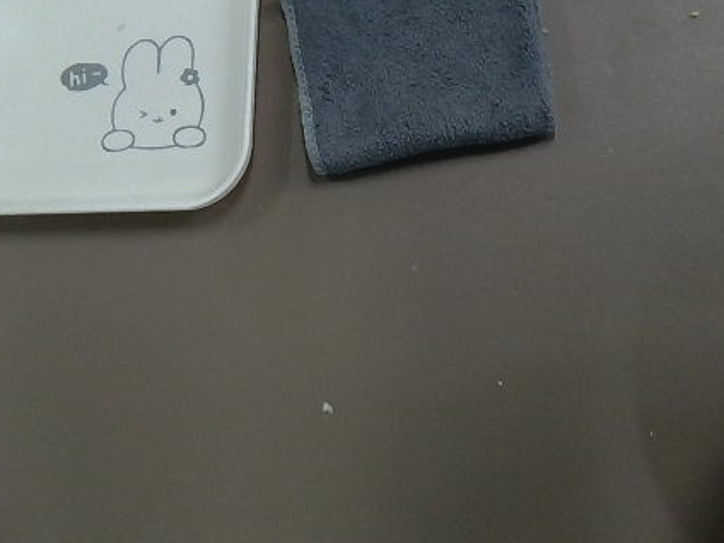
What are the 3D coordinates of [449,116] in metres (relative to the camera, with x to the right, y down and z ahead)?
(0.042, -0.074, 0.376)

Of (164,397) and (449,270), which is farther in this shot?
(164,397)

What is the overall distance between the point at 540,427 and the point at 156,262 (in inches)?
8.33

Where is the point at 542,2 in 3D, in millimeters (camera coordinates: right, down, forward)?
(89, -133, 384)

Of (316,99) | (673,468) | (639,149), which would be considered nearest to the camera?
(673,468)

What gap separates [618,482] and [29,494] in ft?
0.961

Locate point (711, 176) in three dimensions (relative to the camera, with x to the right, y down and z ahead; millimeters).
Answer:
(160, -43, 352)

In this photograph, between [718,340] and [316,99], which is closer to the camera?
[718,340]

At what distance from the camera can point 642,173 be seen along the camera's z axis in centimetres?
36.0

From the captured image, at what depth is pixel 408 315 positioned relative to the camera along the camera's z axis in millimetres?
379

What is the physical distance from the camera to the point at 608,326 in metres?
0.354

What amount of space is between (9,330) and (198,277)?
111mm

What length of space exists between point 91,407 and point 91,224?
0.096m

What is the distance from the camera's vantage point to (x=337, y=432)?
0.379m

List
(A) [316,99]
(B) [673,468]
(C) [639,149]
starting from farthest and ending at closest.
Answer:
1. (A) [316,99]
2. (C) [639,149]
3. (B) [673,468]

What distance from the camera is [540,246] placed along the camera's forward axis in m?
0.367

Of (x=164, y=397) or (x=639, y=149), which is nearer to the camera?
(x=639, y=149)

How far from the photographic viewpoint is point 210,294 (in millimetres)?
407

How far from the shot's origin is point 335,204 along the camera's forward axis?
0.397 m

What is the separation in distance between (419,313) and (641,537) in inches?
5.51

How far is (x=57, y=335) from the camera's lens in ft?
1.400

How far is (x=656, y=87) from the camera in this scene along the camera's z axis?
364 millimetres

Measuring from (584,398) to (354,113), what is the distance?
0.175 m
